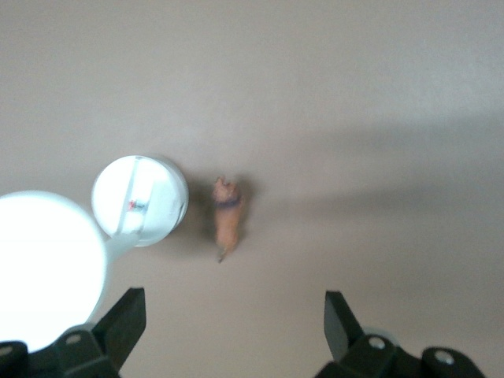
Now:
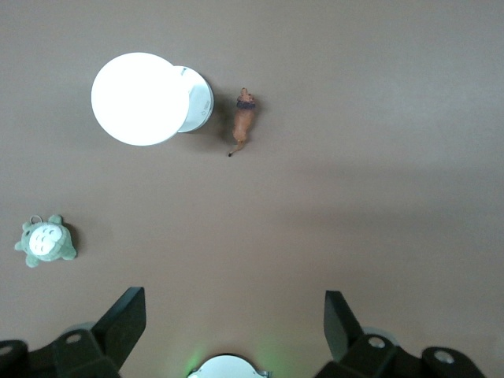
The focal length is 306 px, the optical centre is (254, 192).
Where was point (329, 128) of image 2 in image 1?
[356, 204]
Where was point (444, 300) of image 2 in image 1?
out of view
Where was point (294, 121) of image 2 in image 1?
[304, 201]
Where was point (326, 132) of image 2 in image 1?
[352, 210]
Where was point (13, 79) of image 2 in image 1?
out of view
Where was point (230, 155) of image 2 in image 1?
[221, 260]
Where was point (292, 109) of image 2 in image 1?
[298, 185]
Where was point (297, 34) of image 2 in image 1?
[287, 81]
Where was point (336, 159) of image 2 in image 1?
[373, 245]
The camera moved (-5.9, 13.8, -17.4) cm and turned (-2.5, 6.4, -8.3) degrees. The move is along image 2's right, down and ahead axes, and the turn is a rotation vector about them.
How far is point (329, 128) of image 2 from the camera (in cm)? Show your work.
Match in image 1: (356, 204)
Lens distortion: small
Corrected for the turn = (356, 204) rotated by (2.5, -6.4, 8.3) degrees = (317, 202)
Disparity in y = 202 − 128 = 74 px
Pixels from centre = 202 − 192 = 10 px
Depth = (focal length × move down − pixels from centre × move ahead) / disparity = (306 × 13.8 − 10 × (-17.4)) / 74 = (4222.8 − (-174)) / 74 = 4396.8 / 74 = 59.4 cm
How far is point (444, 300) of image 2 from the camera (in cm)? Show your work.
Match in image 1: out of view, so can't triangulate
Estimated depth ≈ 66.0 cm
